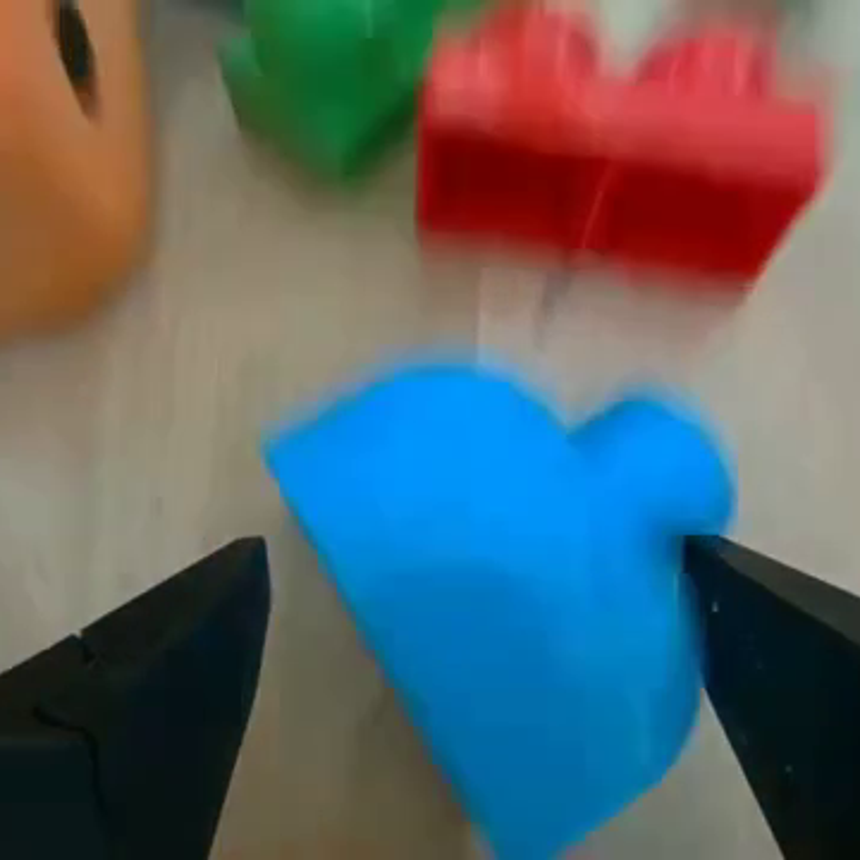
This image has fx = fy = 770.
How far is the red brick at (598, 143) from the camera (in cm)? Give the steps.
True span: about 6.3 cm
Edge pixels: (419, 126), (826, 166)
Apparent span = sqrt((826 - 419)^2 + (166 - 126)^2) = 409 px
Distance = focal length * true span / apparent span = 770 * 6.3 / 409 = 11.9 cm
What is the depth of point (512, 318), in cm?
14.3
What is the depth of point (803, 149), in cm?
11.5
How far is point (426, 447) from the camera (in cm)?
9.9
